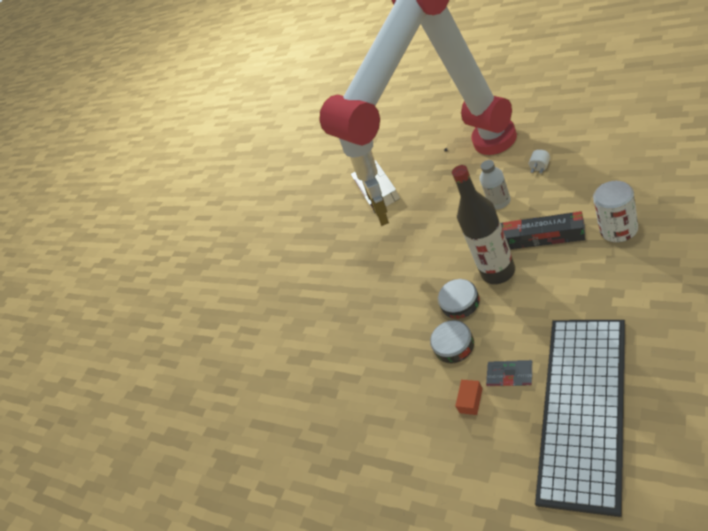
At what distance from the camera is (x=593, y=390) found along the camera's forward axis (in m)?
1.109

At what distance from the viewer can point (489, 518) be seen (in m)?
1.061

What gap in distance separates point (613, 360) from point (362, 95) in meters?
0.682

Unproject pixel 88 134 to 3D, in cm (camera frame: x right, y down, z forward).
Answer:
(-112.0, -55.0, 269.1)

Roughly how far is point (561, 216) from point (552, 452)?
513 mm

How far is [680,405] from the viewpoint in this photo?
1053mm

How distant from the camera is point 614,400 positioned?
1.084 m

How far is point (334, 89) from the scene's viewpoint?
212.5 cm

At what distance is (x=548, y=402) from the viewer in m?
1.132

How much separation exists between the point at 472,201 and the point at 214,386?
0.741m

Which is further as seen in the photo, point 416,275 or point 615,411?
point 416,275

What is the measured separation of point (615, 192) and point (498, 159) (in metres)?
0.402

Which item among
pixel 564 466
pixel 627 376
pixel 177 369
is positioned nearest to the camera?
pixel 564 466

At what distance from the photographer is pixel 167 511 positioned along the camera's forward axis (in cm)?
132.7

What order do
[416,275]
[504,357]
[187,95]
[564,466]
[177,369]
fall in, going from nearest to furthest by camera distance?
[564,466]
[504,357]
[416,275]
[177,369]
[187,95]

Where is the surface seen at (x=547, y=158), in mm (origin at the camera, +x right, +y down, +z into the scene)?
(453, -250, 1496)

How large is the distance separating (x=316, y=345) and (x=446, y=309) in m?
0.317

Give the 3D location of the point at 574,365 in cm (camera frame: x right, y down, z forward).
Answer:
(39.9, 18.2, 115.5)

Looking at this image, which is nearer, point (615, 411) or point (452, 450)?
point (615, 411)

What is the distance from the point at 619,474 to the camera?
1.010 meters

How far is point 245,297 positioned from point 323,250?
236mm

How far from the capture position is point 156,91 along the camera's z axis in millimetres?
2693

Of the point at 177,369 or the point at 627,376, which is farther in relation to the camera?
the point at 177,369
